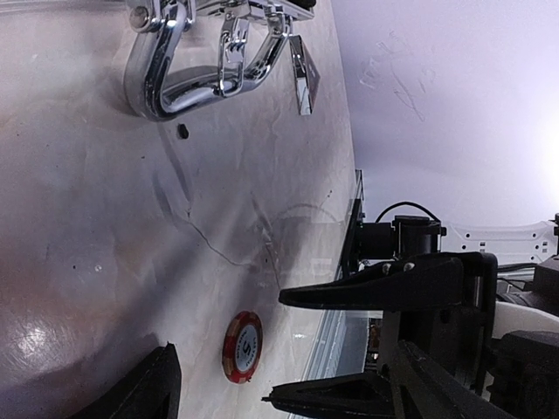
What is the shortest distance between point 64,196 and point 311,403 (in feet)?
0.399

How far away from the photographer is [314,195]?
29.4 centimetres

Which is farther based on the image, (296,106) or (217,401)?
(296,106)

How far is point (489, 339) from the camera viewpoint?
113 millimetres

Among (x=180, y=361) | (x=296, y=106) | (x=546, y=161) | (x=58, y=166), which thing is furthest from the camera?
(x=546, y=161)

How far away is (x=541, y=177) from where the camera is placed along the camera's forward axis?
54.4cm

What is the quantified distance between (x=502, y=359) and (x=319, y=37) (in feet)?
1.230

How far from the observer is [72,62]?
2.48 inches

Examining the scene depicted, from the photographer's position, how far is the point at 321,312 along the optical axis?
1.034ft

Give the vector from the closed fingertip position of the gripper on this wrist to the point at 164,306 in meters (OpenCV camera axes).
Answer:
(-0.042, -0.017, 0.006)

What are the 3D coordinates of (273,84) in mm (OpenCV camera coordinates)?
(-5, -86, 198)

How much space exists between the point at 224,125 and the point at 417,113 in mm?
553

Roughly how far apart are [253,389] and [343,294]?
0.090 metres

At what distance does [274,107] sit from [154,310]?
152 millimetres

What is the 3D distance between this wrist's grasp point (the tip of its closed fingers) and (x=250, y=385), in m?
0.083

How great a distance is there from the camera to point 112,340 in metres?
0.076

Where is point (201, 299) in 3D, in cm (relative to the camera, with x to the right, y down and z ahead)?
(-3.3, 3.7, 12.1)

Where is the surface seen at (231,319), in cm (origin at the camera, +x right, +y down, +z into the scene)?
(-2.4, 5.4, 14.4)

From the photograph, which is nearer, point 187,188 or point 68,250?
point 68,250

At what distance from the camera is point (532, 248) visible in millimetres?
392

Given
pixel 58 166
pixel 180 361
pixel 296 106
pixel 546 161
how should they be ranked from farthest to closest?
1. pixel 546 161
2. pixel 296 106
3. pixel 180 361
4. pixel 58 166

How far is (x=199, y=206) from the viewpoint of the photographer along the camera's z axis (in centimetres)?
12.2

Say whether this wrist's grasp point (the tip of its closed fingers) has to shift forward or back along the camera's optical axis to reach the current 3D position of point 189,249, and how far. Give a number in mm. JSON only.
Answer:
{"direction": "forward", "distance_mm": 21}

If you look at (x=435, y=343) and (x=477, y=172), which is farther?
(x=477, y=172)

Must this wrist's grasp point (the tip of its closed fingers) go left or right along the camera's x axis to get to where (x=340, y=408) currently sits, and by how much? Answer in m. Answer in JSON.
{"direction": "right", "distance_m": 0.025}

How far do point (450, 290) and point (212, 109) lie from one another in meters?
0.134

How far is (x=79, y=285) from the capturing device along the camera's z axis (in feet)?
0.223
